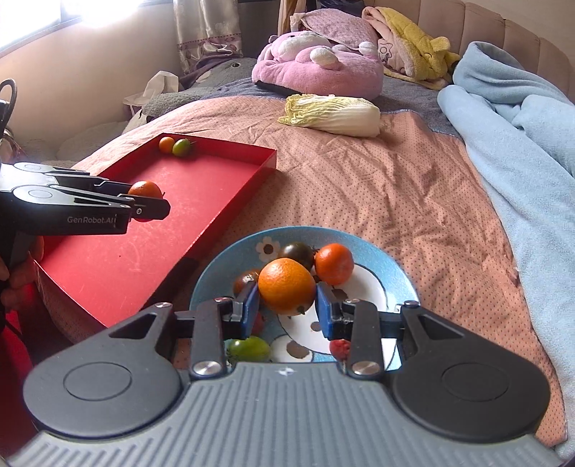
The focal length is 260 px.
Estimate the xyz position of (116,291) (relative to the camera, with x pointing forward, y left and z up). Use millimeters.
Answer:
(234, 179, -69)

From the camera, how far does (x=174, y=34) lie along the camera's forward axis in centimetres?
124.1

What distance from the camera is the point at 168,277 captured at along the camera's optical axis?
0.217 meters

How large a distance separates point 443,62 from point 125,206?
128.8 cm

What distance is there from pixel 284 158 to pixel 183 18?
149.5 centimetres

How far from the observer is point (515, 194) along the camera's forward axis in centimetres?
27.6

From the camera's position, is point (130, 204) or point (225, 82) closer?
point (130, 204)

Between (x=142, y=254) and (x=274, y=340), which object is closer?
(x=274, y=340)

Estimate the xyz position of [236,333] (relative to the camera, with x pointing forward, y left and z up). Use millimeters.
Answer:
(98, 20, -42)

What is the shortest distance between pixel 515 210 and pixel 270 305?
1.179 feet

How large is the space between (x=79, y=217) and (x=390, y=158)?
43.1 cm

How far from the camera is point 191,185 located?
0.376 m

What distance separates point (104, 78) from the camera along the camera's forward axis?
1.007m

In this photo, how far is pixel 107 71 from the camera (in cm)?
100.4

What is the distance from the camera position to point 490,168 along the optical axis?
34.1 centimetres

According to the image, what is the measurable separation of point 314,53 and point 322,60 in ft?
0.080

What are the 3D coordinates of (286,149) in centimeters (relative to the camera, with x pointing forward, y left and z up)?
(45.7, 0.2, 13.3)

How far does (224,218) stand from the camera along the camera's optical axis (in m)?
0.294

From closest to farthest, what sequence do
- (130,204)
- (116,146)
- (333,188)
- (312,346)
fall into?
(130,204), (312,346), (333,188), (116,146)

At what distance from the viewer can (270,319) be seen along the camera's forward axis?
0.773 ft

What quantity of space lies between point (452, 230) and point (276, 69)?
0.583 m

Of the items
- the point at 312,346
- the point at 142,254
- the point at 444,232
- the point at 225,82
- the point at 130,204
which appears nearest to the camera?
the point at 130,204
